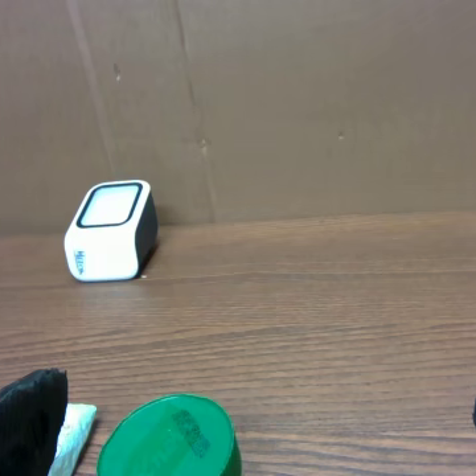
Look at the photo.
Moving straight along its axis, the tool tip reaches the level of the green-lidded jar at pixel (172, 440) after 7.5 centimetres.
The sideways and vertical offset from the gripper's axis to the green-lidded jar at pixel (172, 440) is 4.9 centimetres left and 10.5 centimetres down.
